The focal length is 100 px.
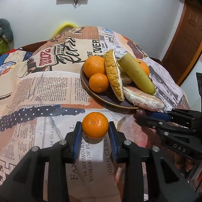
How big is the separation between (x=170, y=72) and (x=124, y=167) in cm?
232.9

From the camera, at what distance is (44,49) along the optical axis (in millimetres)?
385

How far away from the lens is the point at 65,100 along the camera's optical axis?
16.3 centimetres

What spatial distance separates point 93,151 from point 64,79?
0.507 feet

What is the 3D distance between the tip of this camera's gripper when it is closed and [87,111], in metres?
0.040

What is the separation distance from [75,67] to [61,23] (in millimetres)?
1282

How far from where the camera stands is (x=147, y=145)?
13.9cm

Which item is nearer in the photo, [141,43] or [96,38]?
[96,38]

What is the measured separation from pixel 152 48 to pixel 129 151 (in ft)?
7.516

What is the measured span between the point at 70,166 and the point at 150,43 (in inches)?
87.09

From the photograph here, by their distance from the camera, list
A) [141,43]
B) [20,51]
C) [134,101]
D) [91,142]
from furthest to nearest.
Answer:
[141,43] → [20,51] → [134,101] → [91,142]

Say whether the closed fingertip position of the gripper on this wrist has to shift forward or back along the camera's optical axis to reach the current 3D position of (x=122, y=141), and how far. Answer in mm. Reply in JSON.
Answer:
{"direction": "back", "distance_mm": 49}

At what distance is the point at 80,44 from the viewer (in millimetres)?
396

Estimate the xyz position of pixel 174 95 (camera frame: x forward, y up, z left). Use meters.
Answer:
(0.286, 0.021, -0.281)

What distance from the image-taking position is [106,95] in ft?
0.632

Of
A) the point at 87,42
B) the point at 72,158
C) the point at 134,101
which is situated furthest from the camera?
the point at 87,42

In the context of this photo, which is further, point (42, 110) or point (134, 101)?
point (134, 101)

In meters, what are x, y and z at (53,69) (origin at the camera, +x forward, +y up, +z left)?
(0.203, 0.078, 0.117)

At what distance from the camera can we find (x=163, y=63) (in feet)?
6.010

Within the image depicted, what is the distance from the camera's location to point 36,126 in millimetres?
119

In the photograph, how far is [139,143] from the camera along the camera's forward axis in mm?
141

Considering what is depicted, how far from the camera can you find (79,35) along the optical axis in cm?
42.8

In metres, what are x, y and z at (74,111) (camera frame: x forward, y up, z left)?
(0.155, -0.017, 0.045)

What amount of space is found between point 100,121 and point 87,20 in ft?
4.852

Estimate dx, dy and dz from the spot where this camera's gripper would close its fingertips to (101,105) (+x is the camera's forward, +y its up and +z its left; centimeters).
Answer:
(5.1, 2.5, -0.8)

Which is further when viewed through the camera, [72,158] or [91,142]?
[91,142]

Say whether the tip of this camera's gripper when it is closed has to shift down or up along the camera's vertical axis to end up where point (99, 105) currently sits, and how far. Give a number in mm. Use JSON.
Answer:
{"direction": "up", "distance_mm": 25}
